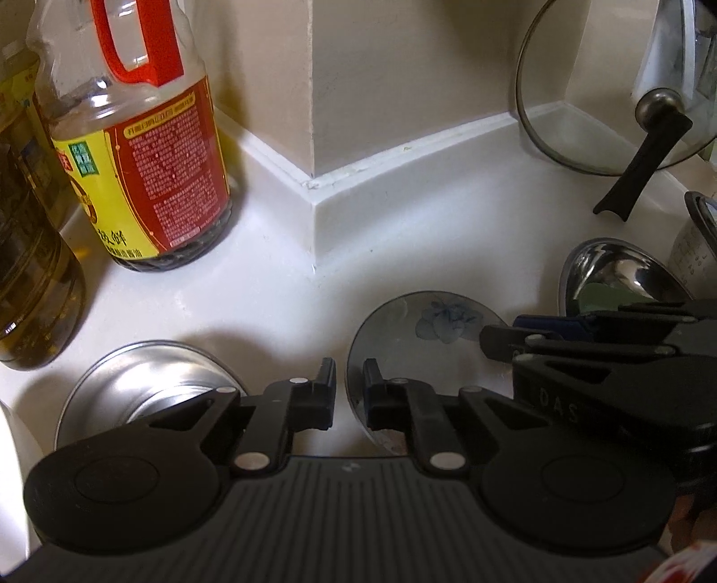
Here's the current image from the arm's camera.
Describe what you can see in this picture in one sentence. A black gripper reaches over a white counter towards a plate with a blue flower pattern, with steel bowls, bottles and a glass lid with a black handle around it, and another black gripper device on the right.
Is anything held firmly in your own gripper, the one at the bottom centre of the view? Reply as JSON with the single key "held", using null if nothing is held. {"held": null}
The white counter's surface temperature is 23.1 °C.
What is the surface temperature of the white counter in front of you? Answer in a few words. 23.1 °C
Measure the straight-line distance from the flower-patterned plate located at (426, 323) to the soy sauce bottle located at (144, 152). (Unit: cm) ~17.9 cm
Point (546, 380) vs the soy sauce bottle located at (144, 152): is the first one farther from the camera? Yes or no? No
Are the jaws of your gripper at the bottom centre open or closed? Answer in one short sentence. The jaws are open, with a gap between the tips.
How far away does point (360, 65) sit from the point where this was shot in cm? ~15.2 cm
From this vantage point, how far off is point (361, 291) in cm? ~21.3 cm
